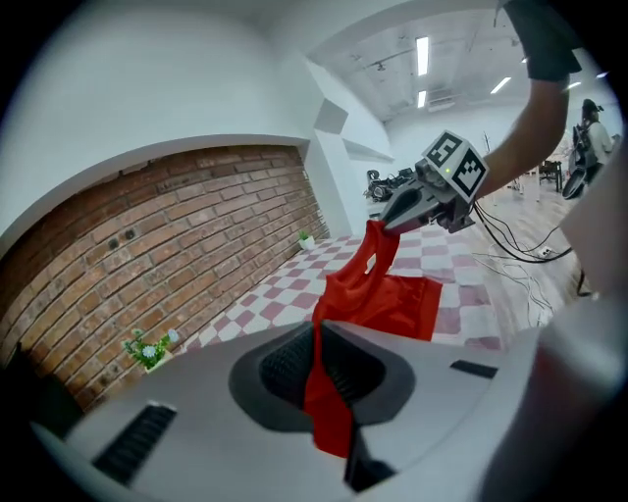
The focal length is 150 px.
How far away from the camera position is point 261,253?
0.722 meters

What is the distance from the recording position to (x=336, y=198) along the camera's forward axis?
101.6cm

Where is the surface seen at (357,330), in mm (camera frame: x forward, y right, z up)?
(90, 29, -54)

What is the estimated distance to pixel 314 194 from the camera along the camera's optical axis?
1088 millimetres

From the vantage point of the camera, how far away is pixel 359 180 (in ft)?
6.114

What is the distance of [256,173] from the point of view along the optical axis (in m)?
0.724

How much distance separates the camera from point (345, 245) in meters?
0.731

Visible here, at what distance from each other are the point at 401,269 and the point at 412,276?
0.163ft

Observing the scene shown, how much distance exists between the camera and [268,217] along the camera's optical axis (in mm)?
769

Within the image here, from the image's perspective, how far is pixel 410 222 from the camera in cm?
20.8

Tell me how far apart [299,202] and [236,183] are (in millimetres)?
426

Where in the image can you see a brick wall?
(147, 265)

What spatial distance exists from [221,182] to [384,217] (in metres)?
0.689

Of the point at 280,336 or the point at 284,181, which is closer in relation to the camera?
the point at 280,336

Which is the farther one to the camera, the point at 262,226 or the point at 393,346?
the point at 262,226

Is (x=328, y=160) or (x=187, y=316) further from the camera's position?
(x=328, y=160)

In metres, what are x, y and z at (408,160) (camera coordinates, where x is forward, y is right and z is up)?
(4.253, 3.316, 3.188)

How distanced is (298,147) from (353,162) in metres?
1.150
